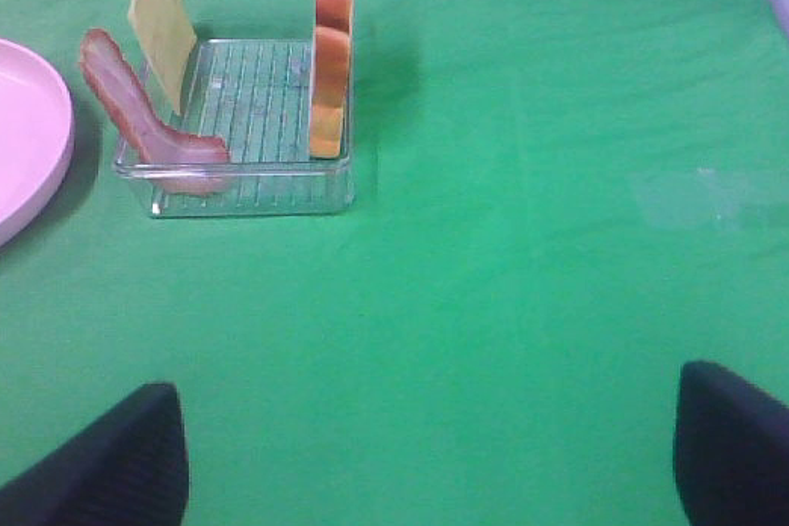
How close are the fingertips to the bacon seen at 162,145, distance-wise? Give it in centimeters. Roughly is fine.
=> Approx. 37 centimetres
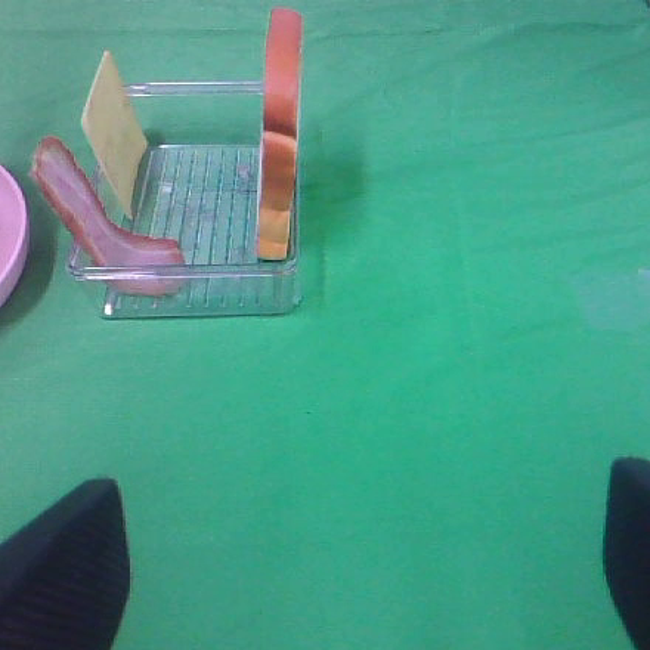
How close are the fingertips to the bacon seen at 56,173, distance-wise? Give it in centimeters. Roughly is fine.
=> Approx. 35 centimetres
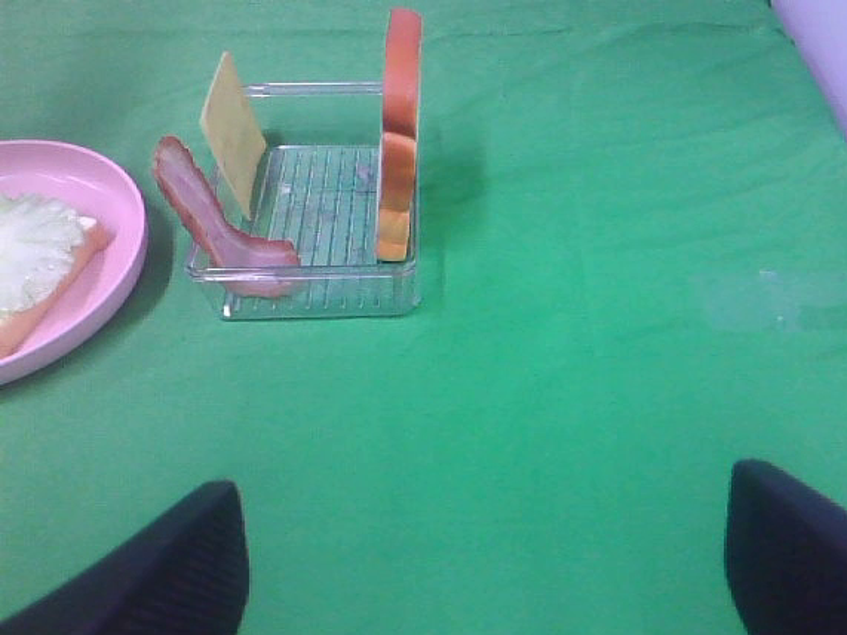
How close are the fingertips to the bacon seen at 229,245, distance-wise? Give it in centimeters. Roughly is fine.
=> Approx. 37 centimetres
